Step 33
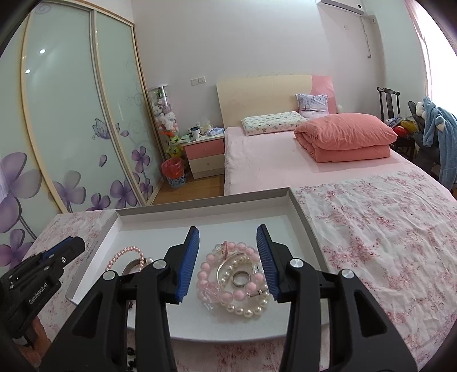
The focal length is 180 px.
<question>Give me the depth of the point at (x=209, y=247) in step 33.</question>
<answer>0.2 m</answer>
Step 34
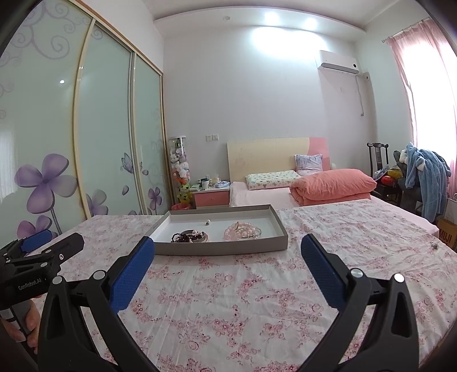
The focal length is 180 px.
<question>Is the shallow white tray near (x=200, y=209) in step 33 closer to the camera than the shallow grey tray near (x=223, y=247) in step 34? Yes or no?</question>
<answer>yes</answer>
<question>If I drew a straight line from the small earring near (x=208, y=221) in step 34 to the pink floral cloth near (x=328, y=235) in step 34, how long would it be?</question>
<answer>0.3 m</answer>
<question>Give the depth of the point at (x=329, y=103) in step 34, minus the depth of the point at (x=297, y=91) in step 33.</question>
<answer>0.4 m</answer>
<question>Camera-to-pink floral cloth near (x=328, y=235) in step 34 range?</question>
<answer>0.4 m</answer>
